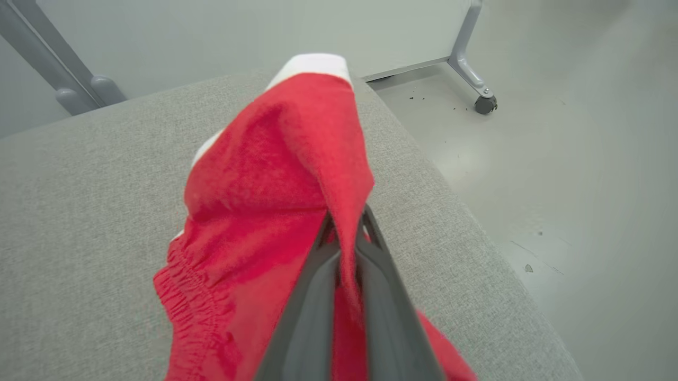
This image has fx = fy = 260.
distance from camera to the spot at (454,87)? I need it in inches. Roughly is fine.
34
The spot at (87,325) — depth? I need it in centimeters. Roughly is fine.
15
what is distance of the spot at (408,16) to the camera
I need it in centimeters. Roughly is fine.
61
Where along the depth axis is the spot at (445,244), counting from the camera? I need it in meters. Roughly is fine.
0.20
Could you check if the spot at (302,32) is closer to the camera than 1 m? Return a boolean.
True
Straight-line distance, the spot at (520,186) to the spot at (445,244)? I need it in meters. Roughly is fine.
0.57
